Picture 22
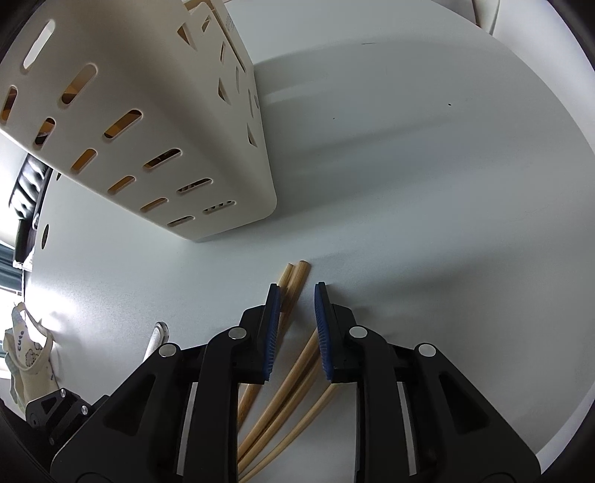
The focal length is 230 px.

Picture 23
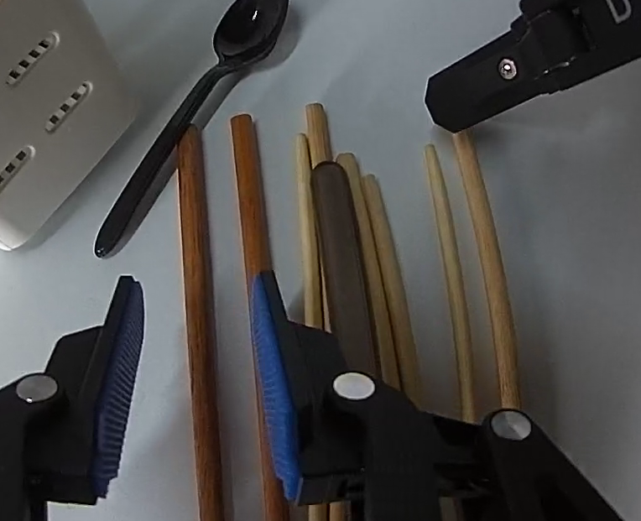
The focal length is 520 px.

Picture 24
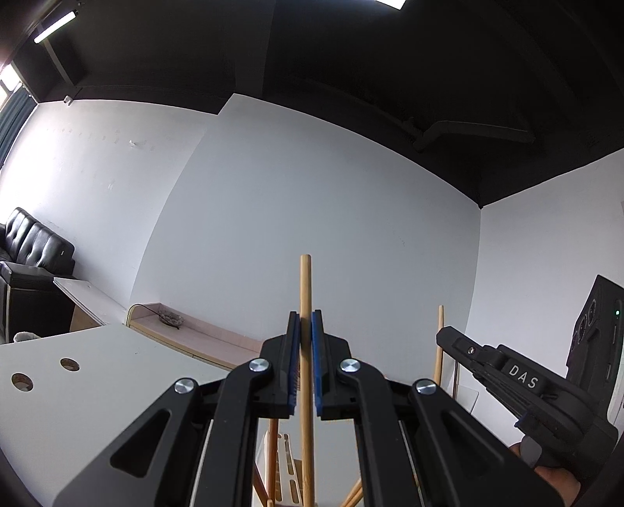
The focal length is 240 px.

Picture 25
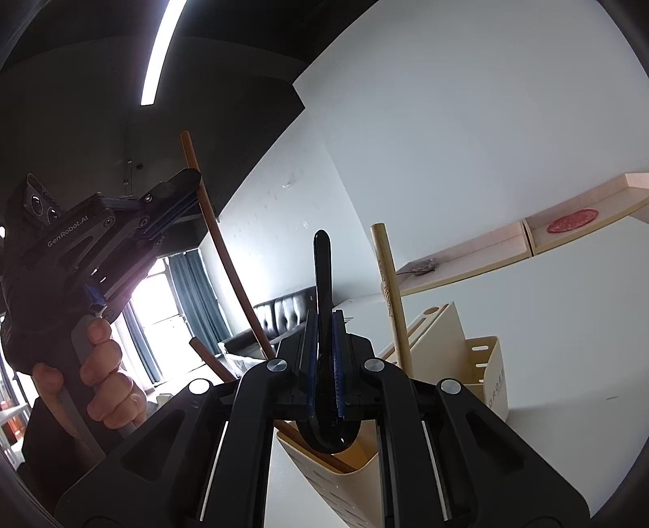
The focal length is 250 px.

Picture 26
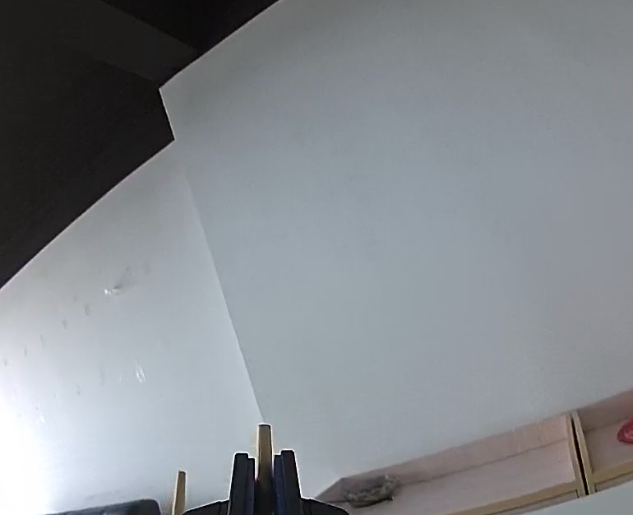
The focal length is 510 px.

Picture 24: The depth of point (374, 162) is 1831 mm.
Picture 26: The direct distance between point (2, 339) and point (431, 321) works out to 3110 mm.
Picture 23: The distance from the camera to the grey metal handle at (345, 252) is 151 mm.
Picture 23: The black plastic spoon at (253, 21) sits 185 mm from the camera.
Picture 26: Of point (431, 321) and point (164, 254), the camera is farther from point (164, 254).
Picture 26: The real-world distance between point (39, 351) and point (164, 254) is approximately 1299 mm.
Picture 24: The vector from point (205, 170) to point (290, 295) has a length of 1093 mm.
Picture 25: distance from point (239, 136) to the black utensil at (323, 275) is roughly 3274 mm
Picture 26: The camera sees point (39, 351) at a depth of 2898 mm.
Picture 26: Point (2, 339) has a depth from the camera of 3153 mm.
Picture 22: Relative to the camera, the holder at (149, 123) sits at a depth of 60 mm.
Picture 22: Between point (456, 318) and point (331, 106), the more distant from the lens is point (331, 106).
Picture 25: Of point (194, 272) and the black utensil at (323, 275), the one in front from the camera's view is the black utensil at (323, 275).
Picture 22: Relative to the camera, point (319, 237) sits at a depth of 145 mm.
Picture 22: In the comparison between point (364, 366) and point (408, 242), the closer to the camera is point (364, 366).
